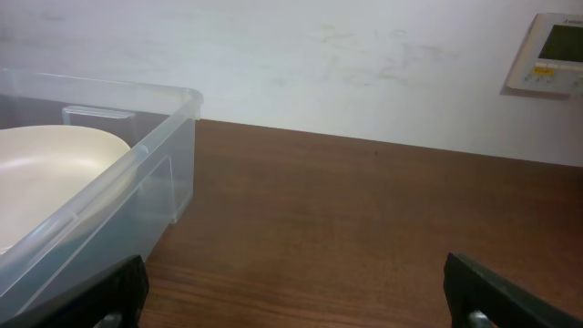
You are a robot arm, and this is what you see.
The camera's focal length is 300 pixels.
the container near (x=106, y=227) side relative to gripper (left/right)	Left
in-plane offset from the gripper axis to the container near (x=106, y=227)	Left by 5.1 inches and down by 2.2 inches
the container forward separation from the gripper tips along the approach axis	3.8 inches
